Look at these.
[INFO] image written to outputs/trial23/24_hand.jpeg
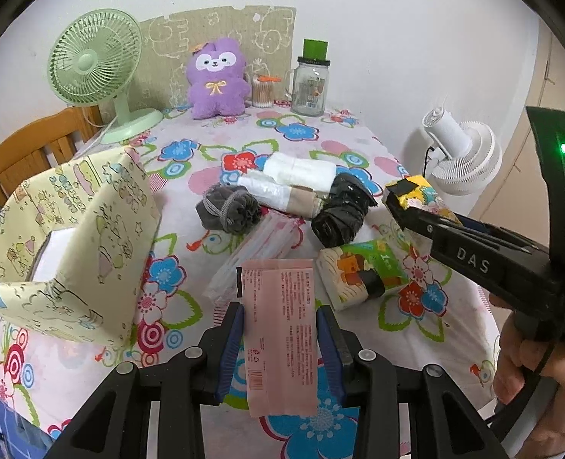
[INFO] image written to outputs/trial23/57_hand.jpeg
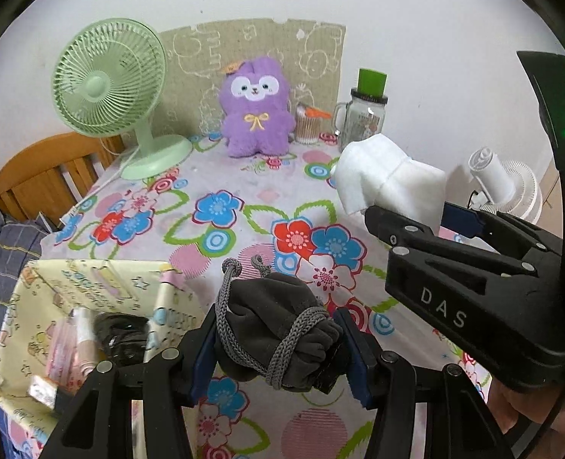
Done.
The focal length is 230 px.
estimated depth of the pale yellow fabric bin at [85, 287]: 15 cm
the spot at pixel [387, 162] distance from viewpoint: 14 cm
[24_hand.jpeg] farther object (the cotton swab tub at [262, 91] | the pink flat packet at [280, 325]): the cotton swab tub
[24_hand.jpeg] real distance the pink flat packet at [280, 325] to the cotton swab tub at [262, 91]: 54 cm
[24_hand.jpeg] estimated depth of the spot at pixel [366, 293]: 17 cm
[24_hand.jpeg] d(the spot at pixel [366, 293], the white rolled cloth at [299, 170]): 17 cm
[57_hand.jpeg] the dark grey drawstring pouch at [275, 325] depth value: 9 cm
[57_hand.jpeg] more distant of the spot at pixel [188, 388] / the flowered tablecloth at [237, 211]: the flowered tablecloth at [237, 211]
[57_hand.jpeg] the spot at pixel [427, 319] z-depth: 7 cm
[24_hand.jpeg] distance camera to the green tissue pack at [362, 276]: 18 cm
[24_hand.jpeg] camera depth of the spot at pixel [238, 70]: 43 cm
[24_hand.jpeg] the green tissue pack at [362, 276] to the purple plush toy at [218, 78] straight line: 48 cm
